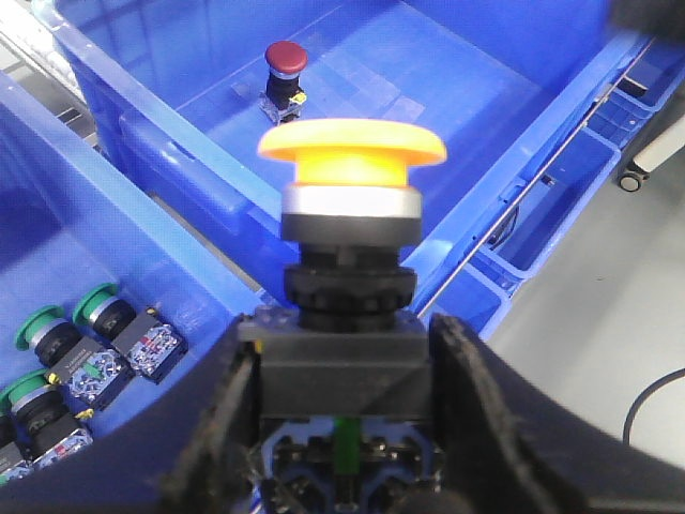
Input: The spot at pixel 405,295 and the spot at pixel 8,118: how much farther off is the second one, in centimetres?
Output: Just about 21.1 cm.
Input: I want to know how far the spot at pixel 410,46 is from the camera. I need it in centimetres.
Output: The spot at pixel 410,46 sits about 62.3 cm away.
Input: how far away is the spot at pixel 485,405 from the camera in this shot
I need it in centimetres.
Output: 8.3 cm.
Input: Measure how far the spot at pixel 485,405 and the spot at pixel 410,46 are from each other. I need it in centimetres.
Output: Roughly 59.6 cm.
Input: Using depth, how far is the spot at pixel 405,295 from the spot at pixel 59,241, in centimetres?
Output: 41.1 cm
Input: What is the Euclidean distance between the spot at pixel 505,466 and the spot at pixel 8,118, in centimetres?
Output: Around 34.9 cm.
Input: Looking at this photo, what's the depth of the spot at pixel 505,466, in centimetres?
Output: It's about 7.4 cm away.
